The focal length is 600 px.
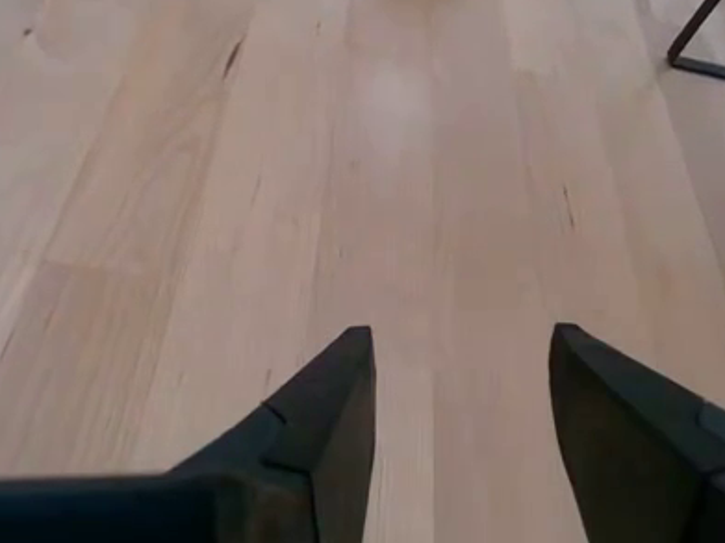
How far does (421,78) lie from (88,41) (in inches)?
6.20

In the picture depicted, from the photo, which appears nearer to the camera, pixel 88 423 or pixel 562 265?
pixel 88 423

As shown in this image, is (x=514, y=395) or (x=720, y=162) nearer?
(x=514, y=395)

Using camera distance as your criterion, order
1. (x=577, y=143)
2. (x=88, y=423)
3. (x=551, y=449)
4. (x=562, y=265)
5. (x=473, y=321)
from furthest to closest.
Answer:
(x=577, y=143), (x=562, y=265), (x=473, y=321), (x=551, y=449), (x=88, y=423)

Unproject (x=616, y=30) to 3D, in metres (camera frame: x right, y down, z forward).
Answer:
(0.161, -0.153, 0.368)

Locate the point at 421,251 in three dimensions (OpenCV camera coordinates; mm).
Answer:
(25, -8, 247)

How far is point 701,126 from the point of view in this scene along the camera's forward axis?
0.330 meters

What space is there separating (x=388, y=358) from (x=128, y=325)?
0.090 metres

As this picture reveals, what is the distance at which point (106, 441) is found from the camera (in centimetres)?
18.6

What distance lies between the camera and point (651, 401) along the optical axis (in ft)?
0.242

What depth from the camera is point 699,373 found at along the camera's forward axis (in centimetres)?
23.9

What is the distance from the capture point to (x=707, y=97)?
34.8 centimetres

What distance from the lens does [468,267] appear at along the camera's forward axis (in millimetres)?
246

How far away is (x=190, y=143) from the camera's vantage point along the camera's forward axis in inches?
10.02

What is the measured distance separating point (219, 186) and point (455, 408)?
12.7 cm

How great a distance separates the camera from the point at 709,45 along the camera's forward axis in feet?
1.246

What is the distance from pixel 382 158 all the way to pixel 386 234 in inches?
1.66

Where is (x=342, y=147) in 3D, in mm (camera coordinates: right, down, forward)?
(-9, -56, 269)

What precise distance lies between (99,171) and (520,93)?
0.208 meters

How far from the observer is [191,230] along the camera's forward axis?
0.232m

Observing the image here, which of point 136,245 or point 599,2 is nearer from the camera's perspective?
point 136,245

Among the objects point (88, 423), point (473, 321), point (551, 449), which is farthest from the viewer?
point (473, 321)

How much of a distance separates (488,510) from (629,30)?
12.53 inches
